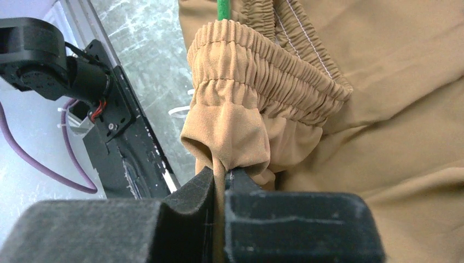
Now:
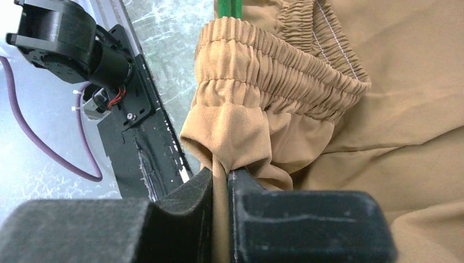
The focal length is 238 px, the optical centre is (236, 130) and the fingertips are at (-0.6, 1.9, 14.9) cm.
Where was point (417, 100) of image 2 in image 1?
[377, 75]
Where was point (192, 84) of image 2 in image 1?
[168, 88]
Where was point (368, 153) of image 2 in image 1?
[339, 135]
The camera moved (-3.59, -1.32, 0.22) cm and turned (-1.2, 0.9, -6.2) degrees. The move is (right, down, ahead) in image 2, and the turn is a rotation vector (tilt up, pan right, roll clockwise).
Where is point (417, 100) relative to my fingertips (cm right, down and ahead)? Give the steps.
Match in image 1: (377, 75)
Lens distortion: small
Corrected for the turn = (377, 75) rotated by (1.2, -0.9, 6.2) degrees = (378, 86)
Parallax in x = 378 - 417 = -39 px
Pixels from centre = 378 - 236 = 142 px
Depth = (focal length * move right - pixels from centre * move ahead) / parallax = (238 * (-3.59) - 142 * 0.22) / (-39) = (-854.42 - 31.24) / (-39) = -885.66 / (-39) = 22.7 cm
Right of the camera: about 17.5 cm
Down from the camera: about -2.9 cm
Offset = (right, down, depth) - fingertips = (17.5, -2.9, 22.7) - (-0.6, 1.9, 14.9) = (18.1, -4.8, 7.8) cm
Between the fingers? no
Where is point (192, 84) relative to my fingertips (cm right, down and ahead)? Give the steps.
Match in image 1: (168, 88)
Lens distortion: small
Corrected for the turn = (168, 88) rotated by (1.2, -0.9, 6.2) degrees = (169, 75)
Parallax in x = 169 - 192 = -23 px
Pixels from centre = 169 - 236 = -67 px
Depth = (focal length * move right - pixels from centre * move ahead) / parallax = (238 * (-3.59) - (-67) * 0.22) / (-23) = (-854.42 - (-14.74)) / (-23) = -839.68 / (-23) = 36.5 cm
Right of the camera = (x - centre x) * depth / focal length = (192 - 236) * 36.5 / 238 = -6.7 cm
Down from the camera = (y - centre y) * depth / focal length = (84 - 130) * 36.5 / 238 = -7.1 cm
Offset = (right, down, depth) - fingertips = (-6.7, -7.1, 36.5) - (-0.6, 1.9, 14.9) = (-6.1, -9.0, 21.6) cm
Between the fingers? no
